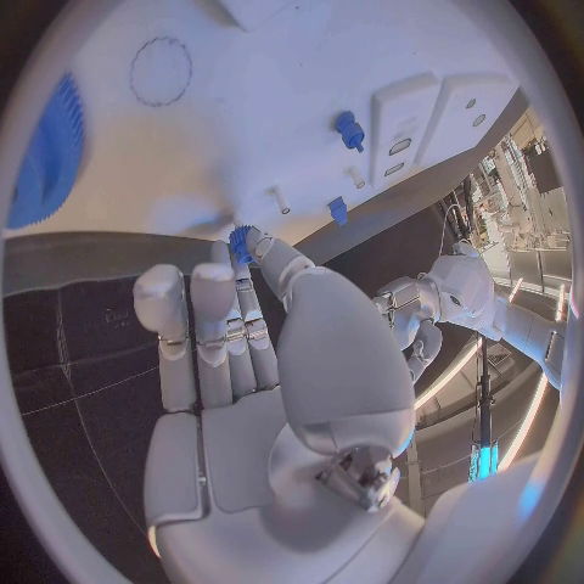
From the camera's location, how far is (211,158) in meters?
0.075

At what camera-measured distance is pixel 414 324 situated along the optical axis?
195 mm

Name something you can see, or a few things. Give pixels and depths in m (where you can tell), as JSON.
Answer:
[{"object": "much larger blue gear", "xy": [49, 151]}, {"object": "small white peg", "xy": [281, 201], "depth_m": 0.125}]

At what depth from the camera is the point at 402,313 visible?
0.656 feet

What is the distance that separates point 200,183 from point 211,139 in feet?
0.092

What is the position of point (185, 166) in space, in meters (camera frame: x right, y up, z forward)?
(-0.056, 0.056, 0.070)

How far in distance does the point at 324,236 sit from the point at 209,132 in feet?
0.958

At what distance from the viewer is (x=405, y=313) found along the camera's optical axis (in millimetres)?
198

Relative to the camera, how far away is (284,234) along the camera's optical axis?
228 millimetres

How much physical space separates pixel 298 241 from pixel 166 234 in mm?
219

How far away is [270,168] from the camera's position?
0.340 ft

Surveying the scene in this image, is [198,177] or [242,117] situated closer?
[242,117]

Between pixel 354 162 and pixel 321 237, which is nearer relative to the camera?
pixel 354 162

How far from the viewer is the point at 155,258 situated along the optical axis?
0.430 feet

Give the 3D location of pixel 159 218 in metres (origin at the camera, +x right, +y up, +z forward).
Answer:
(-0.090, 0.042, 0.092)

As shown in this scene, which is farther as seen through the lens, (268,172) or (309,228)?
(309,228)

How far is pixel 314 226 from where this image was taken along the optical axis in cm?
25.0

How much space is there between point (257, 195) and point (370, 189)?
162 millimetres
